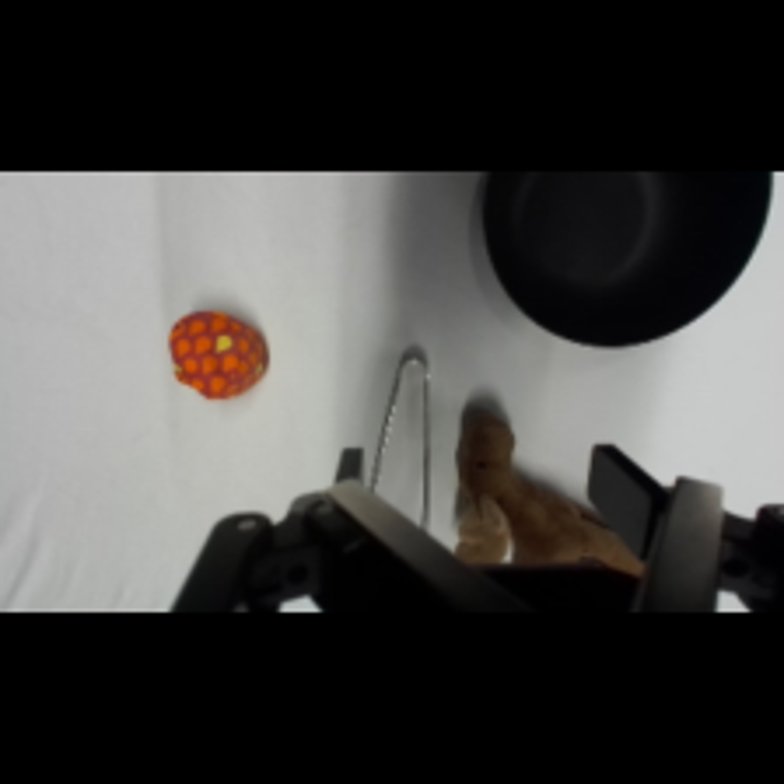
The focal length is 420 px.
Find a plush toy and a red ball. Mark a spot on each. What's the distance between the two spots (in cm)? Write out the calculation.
Plush toy: pixel (516, 516), depth: about 32.9 cm
Red ball: pixel (218, 355), depth: about 30.8 cm
Offset across the image: about 25.5 cm
Depth offset = 32.9 - 30.8 = 2.1 cm
Straight-line distance = sqrt(offset across the image^2 + depth offset^2) = sqrt(25.5^2 + 2.1^2) = 25.6 cm
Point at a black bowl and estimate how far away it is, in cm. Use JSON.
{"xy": [621, 253], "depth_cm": 32.3}
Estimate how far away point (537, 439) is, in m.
0.37
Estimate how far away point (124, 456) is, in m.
0.38
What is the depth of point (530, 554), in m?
0.33
